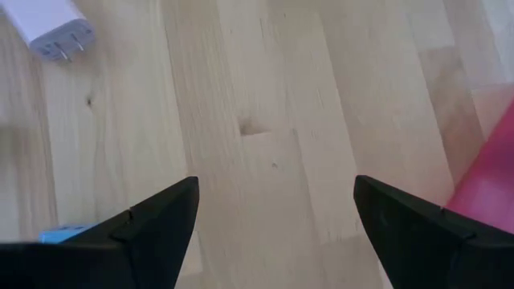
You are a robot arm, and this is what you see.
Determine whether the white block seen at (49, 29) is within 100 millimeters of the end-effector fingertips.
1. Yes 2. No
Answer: 2.
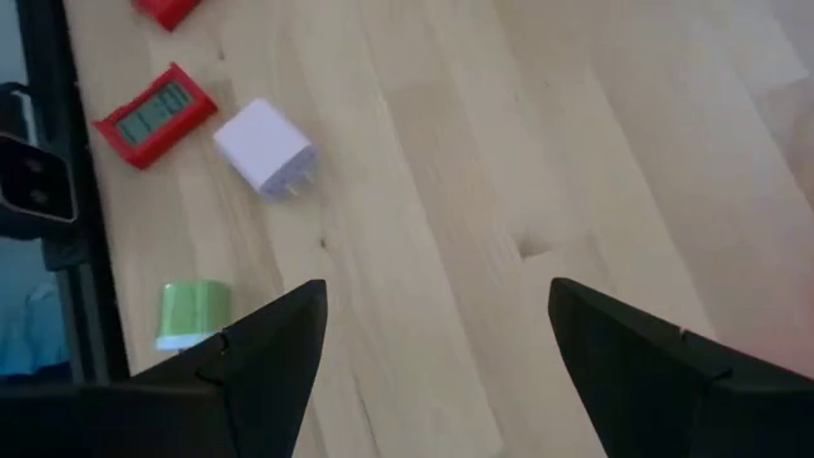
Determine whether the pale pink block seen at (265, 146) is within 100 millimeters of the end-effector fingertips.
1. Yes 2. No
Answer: 2.
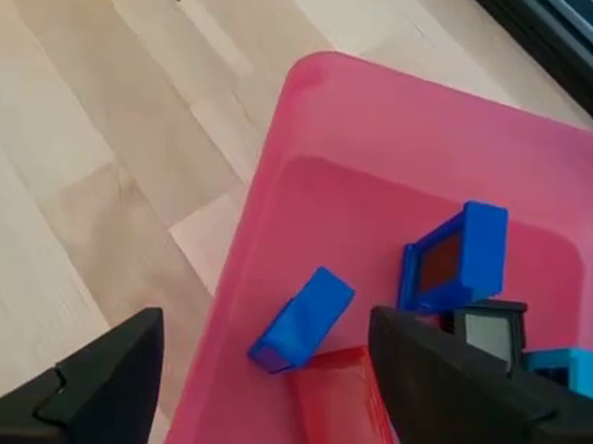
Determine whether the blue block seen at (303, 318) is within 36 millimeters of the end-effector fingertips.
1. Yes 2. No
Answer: 2.
